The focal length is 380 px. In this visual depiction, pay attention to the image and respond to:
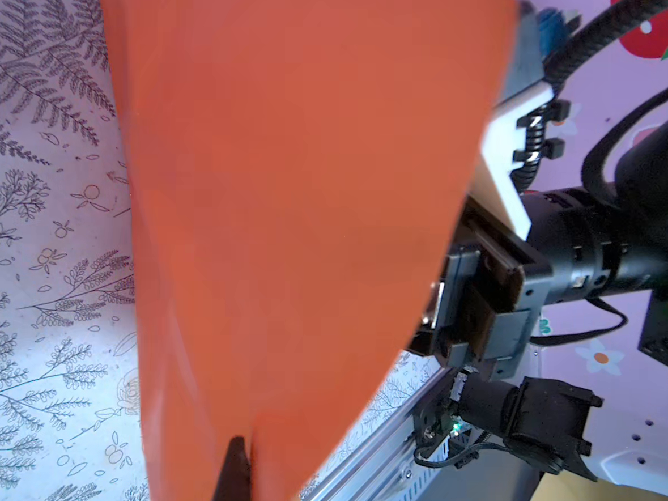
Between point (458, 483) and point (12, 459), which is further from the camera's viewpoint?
point (458, 483)

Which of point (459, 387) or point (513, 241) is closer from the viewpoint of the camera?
point (513, 241)

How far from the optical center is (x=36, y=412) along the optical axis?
0.19 metres

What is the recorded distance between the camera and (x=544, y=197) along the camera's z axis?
0.731ft

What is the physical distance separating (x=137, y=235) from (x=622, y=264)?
0.836 ft

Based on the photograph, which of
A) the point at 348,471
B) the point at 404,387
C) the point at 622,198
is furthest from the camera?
the point at 404,387

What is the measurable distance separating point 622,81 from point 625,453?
46.5cm

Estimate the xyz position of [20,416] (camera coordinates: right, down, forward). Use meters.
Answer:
(-0.174, 0.087, 0.182)

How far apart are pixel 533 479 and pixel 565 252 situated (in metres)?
0.82

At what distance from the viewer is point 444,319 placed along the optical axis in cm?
19.8

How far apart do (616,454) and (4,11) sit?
0.58m

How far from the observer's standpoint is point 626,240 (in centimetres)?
21.5

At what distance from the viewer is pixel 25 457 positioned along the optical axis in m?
0.19

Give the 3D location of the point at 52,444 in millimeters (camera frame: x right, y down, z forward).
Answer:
(-165, 107, 196)

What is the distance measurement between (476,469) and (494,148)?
61.3cm

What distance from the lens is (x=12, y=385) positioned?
0.580 feet

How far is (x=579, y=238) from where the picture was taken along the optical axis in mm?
211

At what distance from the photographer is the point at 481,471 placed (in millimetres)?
670

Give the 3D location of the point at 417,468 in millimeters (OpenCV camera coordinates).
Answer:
(95, 253, 515)

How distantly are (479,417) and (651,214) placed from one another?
1.293 feet

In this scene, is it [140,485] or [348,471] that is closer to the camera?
[140,485]

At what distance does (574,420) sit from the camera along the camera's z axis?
0.46 metres

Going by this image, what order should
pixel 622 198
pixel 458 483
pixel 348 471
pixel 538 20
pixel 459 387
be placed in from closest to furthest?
pixel 538 20 → pixel 622 198 → pixel 348 471 → pixel 459 387 → pixel 458 483
